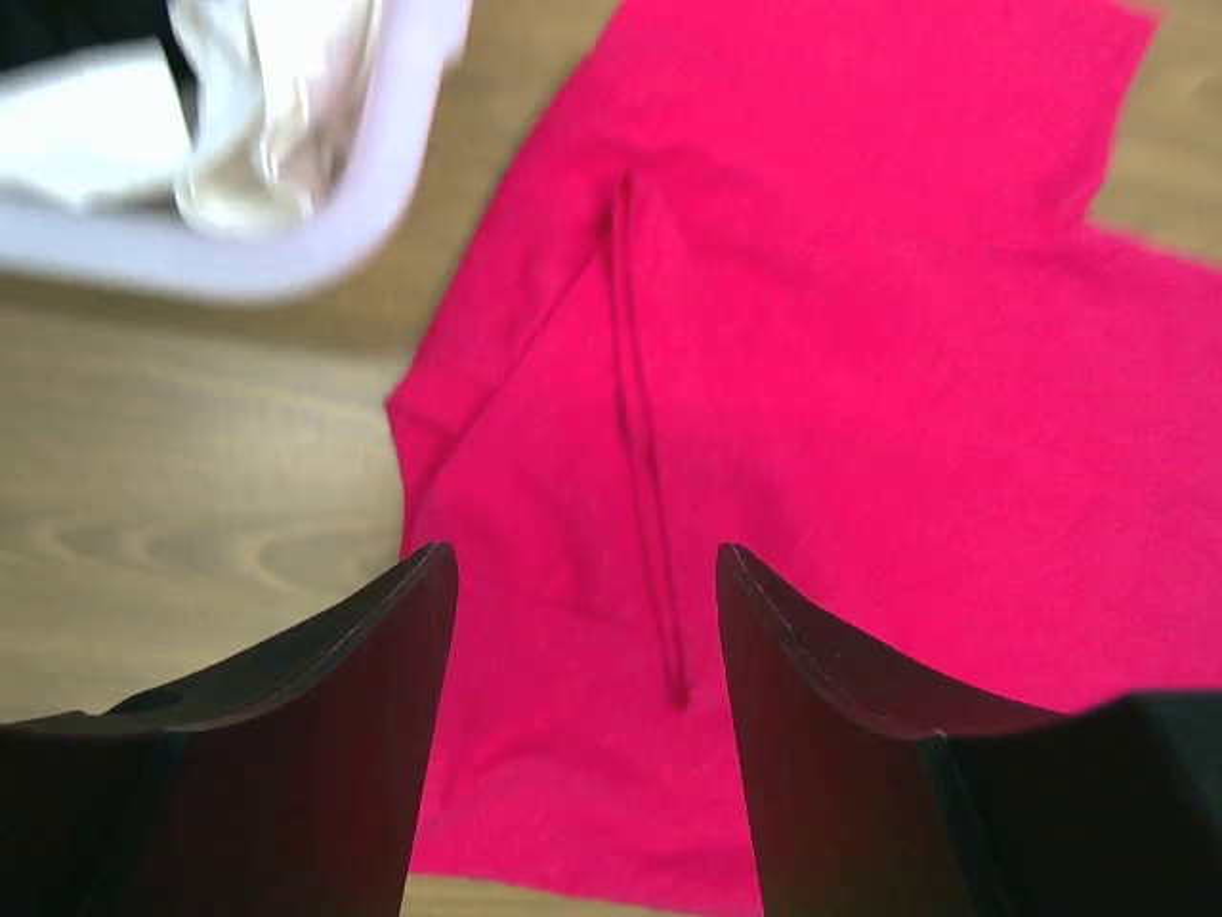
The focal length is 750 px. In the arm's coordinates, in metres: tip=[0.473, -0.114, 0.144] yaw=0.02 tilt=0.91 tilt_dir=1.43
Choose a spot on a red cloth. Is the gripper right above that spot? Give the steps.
Red cloth: pixel (787, 300)
Spot straight below the gripper: (528, 526)
Error right in the picture ≈ 0.098 m
Error up in the picture ≈ 0.085 m
Picture right, in the arm's axes = (cos(yaw), sin(yaw)) = (cos(0.02), sin(0.02)) = (1.000, 0.020)
Picture up, in the arm's axes = (-sin(yaw), cos(yaw)) = (-0.020, 1.000)
Move = error right · picture right + error up · picture up = 0.098 · (1.000, 0.020) + 0.085 · (-0.020, 1.000) = (0.096, 0.087) m
Target = tip + move = (0.473, -0.114) + (0.096, 0.087) = (0.569, -0.027) m
Length of the move = √(0.096² + 0.087²) = 0.130 m
Lined up (within 0.02 m)? 0.130 ≥ 0.02, so no
